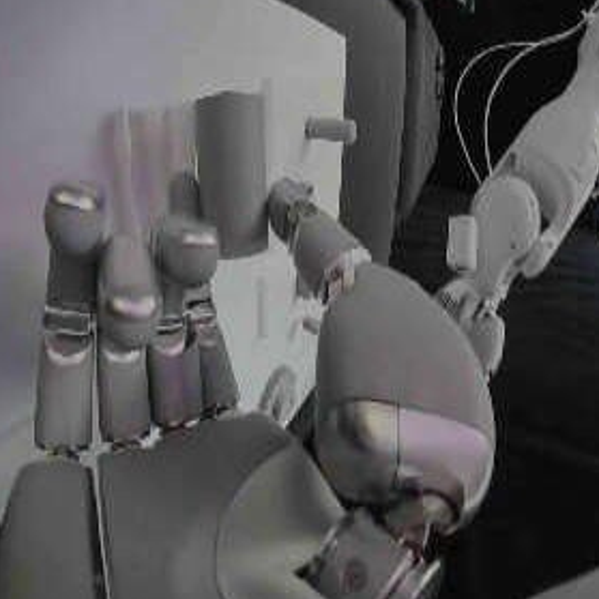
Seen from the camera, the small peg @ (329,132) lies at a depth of 0.207 m.
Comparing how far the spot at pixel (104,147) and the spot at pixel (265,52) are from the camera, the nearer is the spot at pixel (104,147).
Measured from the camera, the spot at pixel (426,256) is 1.983 m away.
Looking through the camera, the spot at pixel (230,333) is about 0.212 m away.
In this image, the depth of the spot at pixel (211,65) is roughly 0.130 m.
